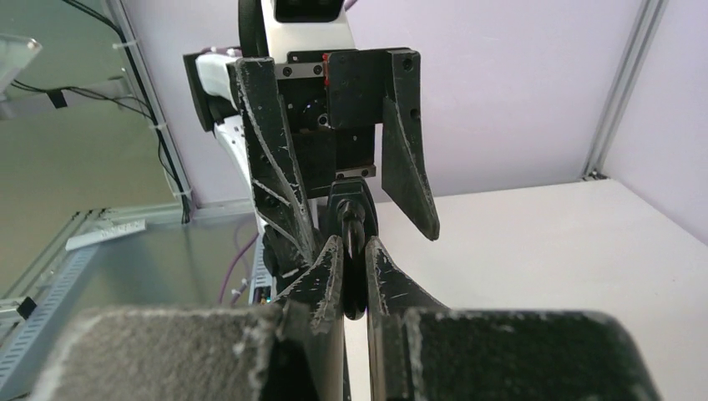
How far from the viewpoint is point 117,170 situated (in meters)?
0.963

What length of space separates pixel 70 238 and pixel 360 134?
809 millimetres

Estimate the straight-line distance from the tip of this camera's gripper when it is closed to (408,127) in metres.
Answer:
0.107

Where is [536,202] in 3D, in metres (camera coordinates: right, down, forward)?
(0.405, 0.004, 0.807)

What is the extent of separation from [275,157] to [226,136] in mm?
387

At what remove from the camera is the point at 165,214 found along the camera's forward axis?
2.704 feet

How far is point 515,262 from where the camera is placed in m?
0.658

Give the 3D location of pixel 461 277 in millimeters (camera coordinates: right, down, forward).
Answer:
(184, 136, 635)

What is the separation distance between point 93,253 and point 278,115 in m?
0.742

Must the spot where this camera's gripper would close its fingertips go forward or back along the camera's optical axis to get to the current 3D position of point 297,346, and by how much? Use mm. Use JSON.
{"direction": "back", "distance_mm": 106}

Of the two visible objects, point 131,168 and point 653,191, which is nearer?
point 653,191

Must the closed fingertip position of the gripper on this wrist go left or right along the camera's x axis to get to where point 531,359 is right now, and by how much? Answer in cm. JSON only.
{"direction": "right", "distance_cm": 1.6}

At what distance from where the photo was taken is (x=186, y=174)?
80.3 centimetres

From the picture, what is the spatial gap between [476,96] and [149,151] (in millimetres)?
780

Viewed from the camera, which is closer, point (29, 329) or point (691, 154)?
point (29, 329)

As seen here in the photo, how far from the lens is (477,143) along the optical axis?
2.842 ft

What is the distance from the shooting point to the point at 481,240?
0.713 meters

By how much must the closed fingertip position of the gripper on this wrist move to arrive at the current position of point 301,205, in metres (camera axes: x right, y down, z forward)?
(-0.029, -0.016, 0.045)

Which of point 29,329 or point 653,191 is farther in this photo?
point 653,191

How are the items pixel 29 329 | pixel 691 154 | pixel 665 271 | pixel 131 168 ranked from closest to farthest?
1. pixel 29 329
2. pixel 665 271
3. pixel 691 154
4. pixel 131 168

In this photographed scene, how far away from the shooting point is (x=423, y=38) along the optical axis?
28.16 inches

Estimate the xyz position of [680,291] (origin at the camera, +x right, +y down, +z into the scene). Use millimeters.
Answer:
(535, 149, 589)

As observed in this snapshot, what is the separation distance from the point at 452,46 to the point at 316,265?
735mm

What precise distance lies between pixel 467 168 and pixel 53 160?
1.078 meters

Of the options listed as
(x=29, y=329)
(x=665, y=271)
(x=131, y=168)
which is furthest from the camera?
(x=131, y=168)

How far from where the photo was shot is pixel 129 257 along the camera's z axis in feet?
2.356

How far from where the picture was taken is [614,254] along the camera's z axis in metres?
0.665
